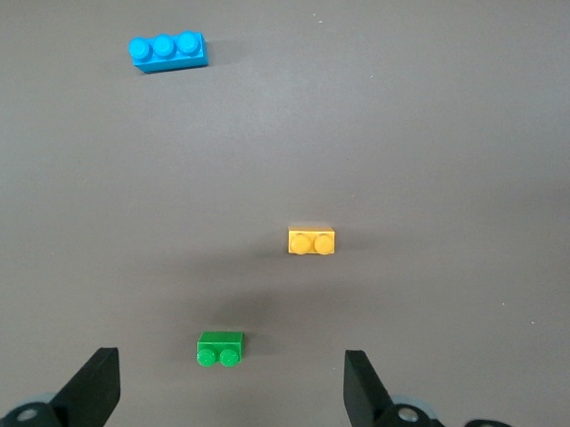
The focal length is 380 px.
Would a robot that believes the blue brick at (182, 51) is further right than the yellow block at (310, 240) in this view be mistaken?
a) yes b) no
a) yes
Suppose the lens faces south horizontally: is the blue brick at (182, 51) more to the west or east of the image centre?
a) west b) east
b) east
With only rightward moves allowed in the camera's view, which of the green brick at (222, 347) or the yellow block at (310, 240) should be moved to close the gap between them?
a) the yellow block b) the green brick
b) the green brick
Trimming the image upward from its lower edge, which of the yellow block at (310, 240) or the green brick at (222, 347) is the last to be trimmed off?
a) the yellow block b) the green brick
a) the yellow block
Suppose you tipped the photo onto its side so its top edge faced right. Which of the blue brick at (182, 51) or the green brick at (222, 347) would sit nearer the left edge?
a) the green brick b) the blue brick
a) the green brick
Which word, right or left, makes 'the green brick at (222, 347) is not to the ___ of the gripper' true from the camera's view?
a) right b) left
a) right
